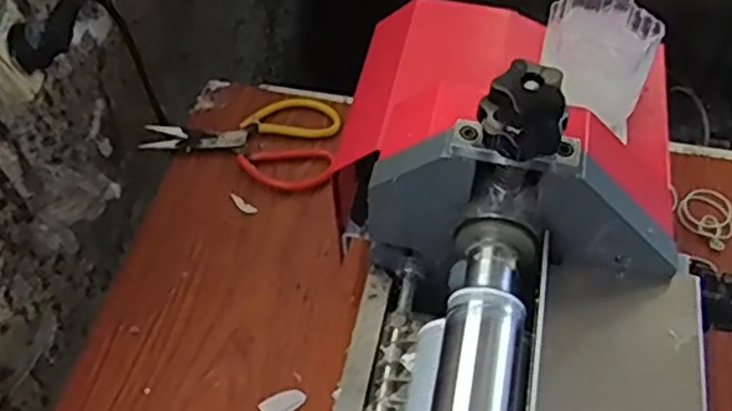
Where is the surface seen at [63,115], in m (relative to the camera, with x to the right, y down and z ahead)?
(-0.307, -0.092, 0.764)

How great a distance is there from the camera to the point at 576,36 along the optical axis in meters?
0.476

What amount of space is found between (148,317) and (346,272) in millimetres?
176

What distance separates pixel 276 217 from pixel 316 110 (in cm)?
13.8

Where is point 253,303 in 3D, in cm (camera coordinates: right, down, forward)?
(-10.0, 8.8, 66.4)

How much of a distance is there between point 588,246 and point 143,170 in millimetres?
654

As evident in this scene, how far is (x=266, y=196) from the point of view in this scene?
0.733 metres

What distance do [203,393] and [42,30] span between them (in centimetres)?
30.8

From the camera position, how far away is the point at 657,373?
0.418 meters

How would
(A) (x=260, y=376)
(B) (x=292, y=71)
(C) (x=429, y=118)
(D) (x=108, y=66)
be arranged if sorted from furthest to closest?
(B) (x=292, y=71) > (D) (x=108, y=66) > (A) (x=260, y=376) > (C) (x=429, y=118)

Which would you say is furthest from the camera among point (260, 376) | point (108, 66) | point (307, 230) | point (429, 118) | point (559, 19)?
point (108, 66)

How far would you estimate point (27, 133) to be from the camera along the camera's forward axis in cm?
71.2

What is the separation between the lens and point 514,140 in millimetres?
373

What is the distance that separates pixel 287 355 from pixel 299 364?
0.013 metres

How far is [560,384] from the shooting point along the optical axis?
0.410 metres

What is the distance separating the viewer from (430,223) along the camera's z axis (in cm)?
46.6

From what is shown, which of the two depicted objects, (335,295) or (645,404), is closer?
(645,404)

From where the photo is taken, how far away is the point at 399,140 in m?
0.456

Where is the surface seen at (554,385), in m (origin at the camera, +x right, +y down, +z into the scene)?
(0.106, 0.101, 0.409)

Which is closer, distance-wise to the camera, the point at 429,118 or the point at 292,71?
the point at 429,118

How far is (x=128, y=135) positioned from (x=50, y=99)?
0.536ft

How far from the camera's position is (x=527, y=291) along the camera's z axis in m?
0.420
